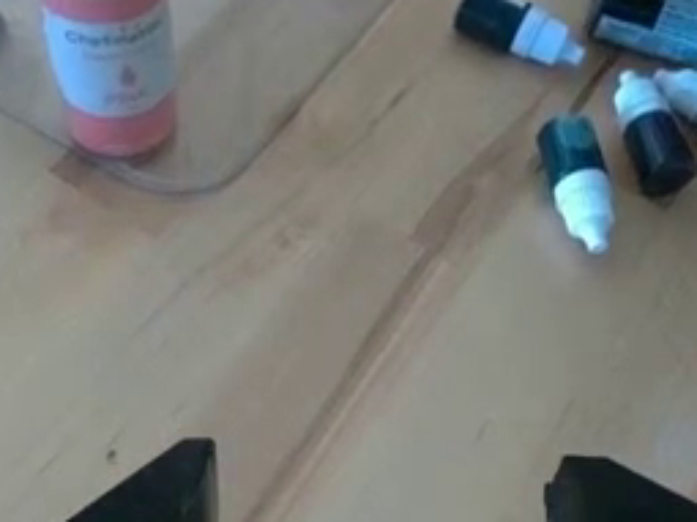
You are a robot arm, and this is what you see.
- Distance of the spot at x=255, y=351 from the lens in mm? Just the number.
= 259
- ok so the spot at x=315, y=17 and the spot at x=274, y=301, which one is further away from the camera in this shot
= spot at x=315, y=17
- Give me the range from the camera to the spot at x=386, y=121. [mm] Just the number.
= 313
